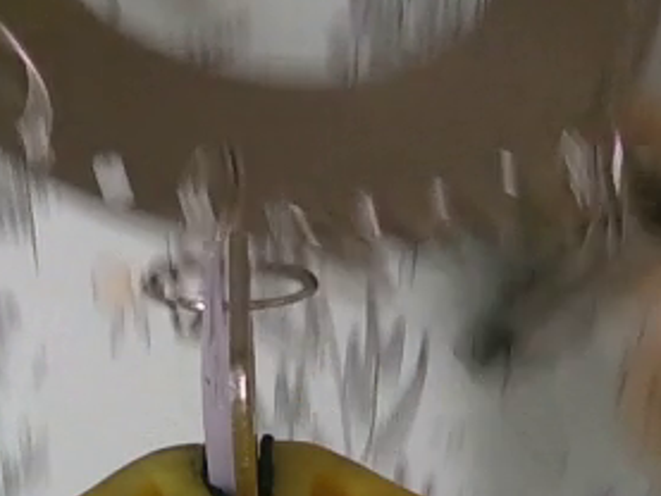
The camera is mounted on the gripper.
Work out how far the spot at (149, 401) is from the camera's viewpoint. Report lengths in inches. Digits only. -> 7.3
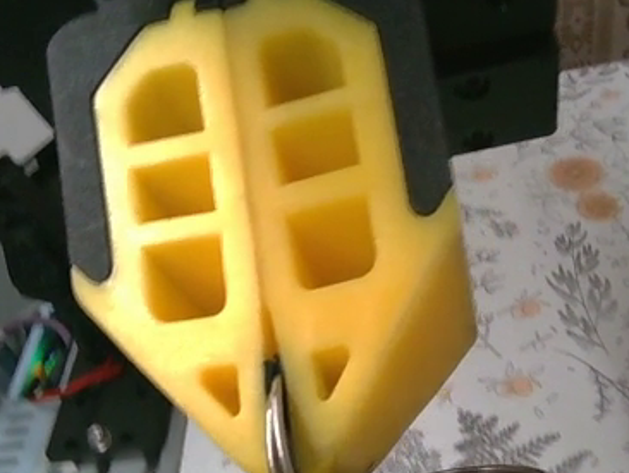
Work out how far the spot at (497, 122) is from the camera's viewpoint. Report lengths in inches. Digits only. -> 5.5
